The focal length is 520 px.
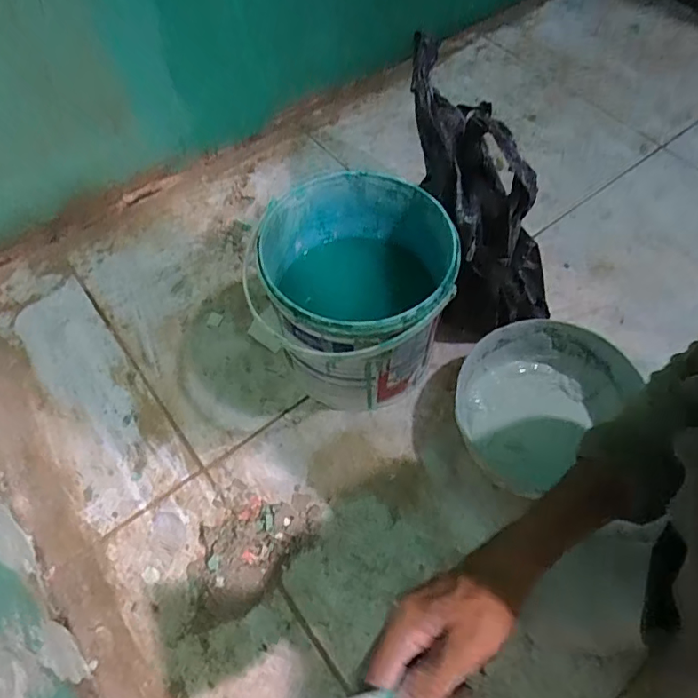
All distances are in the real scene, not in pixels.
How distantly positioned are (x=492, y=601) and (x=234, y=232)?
22.20 inches

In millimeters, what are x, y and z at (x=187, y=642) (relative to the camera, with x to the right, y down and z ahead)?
(-148, 269, 478)

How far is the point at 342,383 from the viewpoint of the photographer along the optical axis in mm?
528

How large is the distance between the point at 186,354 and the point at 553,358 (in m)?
0.429

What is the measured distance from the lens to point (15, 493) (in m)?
0.544

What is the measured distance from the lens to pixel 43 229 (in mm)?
709

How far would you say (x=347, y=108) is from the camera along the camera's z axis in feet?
2.806

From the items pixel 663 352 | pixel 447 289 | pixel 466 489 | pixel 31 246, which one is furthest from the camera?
pixel 31 246

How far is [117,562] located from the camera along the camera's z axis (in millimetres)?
515

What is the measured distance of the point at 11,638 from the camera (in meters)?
0.402

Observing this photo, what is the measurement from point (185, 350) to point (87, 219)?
26.8 centimetres

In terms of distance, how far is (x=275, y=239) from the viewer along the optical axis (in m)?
0.524

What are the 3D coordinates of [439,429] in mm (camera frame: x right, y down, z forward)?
(101, 90, 584)

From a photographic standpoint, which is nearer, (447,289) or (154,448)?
(447,289)

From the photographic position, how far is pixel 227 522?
52.7 centimetres

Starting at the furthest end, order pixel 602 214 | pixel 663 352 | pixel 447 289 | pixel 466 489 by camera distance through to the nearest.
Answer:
1. pixel 602 214
2. pixel 663 352
3. pixel 466 489
4. pixel 447 289

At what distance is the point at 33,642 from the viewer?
1.401 ft

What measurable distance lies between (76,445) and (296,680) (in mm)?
333

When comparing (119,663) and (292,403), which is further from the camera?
(292,403)

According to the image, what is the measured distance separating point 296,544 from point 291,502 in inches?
1.72

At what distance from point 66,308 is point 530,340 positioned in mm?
570

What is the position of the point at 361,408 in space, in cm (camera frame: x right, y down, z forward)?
(1.4, 6.7, 58.6)

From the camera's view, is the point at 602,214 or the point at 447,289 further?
the point at 602,214
